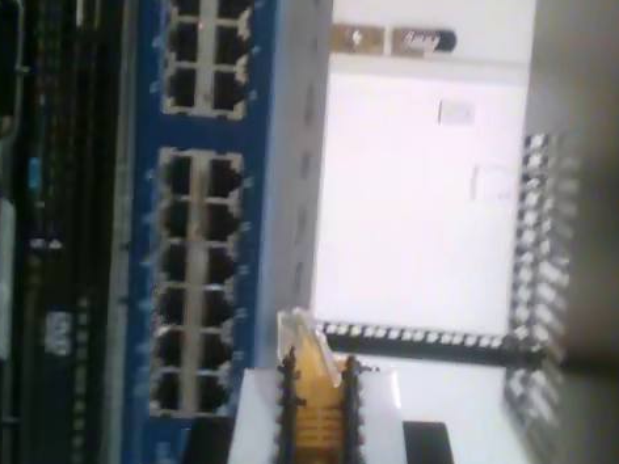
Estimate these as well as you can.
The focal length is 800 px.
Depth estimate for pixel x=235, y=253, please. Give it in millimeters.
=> 256 millimetres
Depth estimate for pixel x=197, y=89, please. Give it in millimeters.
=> 251 millimetres
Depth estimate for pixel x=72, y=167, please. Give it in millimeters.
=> 246 millimetres
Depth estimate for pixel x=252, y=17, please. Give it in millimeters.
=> 248 millimetres
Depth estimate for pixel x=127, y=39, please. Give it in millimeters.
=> 244 millimetres
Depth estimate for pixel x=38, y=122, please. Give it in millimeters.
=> 244 millimetres
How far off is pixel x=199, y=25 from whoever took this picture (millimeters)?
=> 249 millimetres
